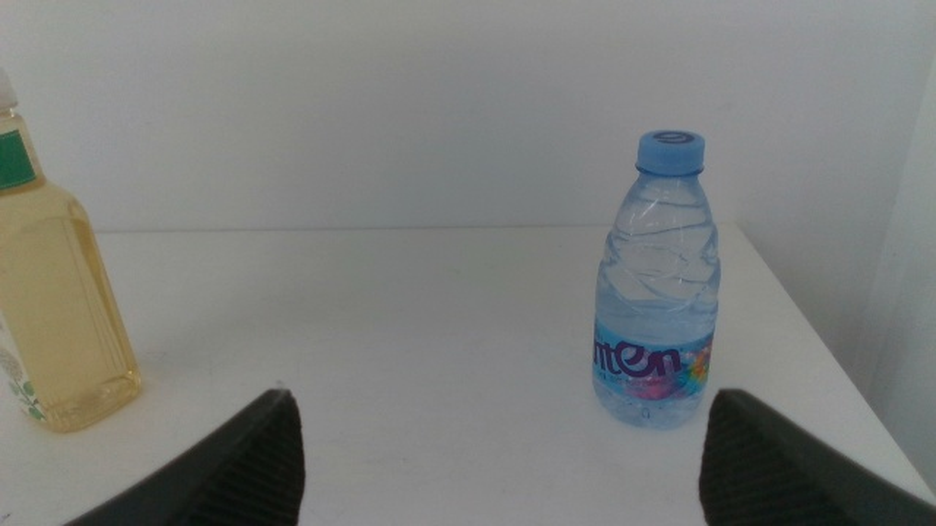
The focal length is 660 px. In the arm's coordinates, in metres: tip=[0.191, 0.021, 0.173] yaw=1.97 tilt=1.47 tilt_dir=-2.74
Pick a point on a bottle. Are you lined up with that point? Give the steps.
Bottle: at (661, 268)
Spot straight below the gripper: below the picture
Offset right in the picture: about 0.089 m
Offset up in the picture: about 0.206 m
Picture right, in the arm's axes = (cos(yaw), sin(yaw)) = (cos(1.97), sin(1.97)) = (-0.389, 0.921)
Picture up, in the arm's axes = (-sin(yaw), cos(yaw)) = (-0.921, -0.389)
Move = offset right * picture right + offset up * picture up = 0.089 * (-0.389, 0.921) + 0.206 * (-0.921, -0.389) = (-0.224, 0.002) m
New position = tip + move = (0.191, 0.021) + (-0.224, 0.002) = (-0.033, 0.023) m
Distance to move = sqrt((-0.224)^2 + 0.002^2) = 0.224 m
Lined up (within 0.02 m)? 0.224 >= 0.02, so no
